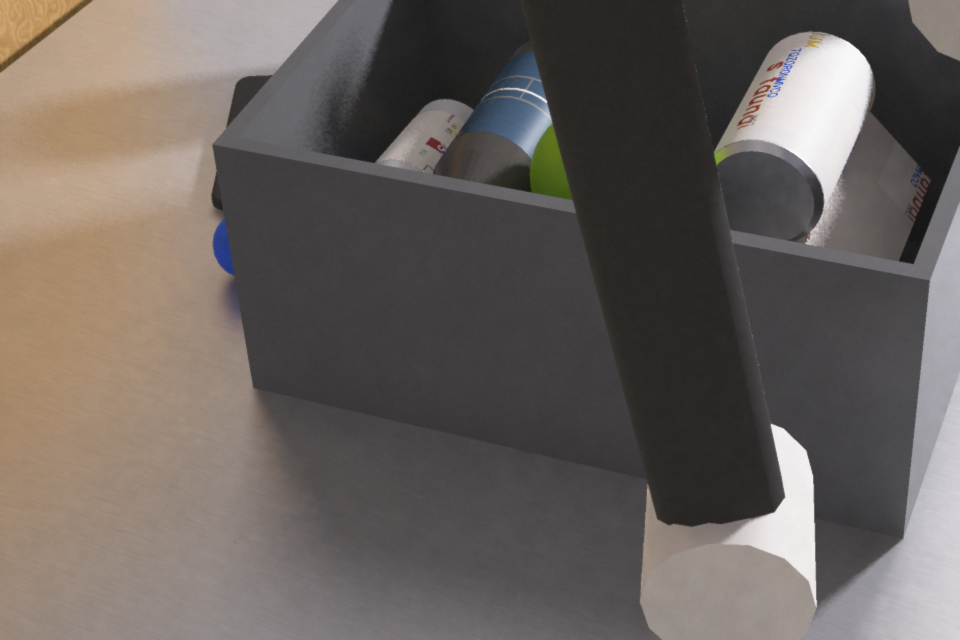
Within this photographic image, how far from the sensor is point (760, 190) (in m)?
1.068

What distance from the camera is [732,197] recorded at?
1078mm

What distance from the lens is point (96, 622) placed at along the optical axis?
40.95 inches

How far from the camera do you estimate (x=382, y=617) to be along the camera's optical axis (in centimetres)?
103.1

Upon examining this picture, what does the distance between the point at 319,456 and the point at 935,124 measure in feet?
1.340

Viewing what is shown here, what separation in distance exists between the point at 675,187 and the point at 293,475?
451mm

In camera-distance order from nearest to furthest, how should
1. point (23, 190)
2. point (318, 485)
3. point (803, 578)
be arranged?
1. point (803, 578)
2. point (318, 485)
3. point (23, 190)

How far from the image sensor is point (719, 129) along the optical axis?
4.101ft

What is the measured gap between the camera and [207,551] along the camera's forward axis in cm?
107.5

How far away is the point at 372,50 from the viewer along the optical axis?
1.217 meters

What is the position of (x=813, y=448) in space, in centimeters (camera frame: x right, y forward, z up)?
(17.1, 103.9, -6.6)

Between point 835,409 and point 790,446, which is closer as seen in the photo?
point 790,446

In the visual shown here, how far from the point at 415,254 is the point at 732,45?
0.268 m

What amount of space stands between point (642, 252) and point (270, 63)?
766mm

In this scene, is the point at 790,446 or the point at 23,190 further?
the point at 23,190

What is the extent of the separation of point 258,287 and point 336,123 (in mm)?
123

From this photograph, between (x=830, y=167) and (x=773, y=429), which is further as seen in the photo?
(x=830, y=167)

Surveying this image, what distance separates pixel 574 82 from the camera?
2.289ft

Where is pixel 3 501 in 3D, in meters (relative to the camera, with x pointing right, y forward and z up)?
(-0.262, 1.115, -0.100)

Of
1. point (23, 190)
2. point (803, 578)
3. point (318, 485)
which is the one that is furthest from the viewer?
point (23, 190)

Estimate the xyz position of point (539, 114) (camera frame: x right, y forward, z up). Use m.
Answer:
(0.034, 1.144, 0.116)

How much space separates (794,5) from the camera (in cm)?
117.6

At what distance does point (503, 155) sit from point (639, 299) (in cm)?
37.2
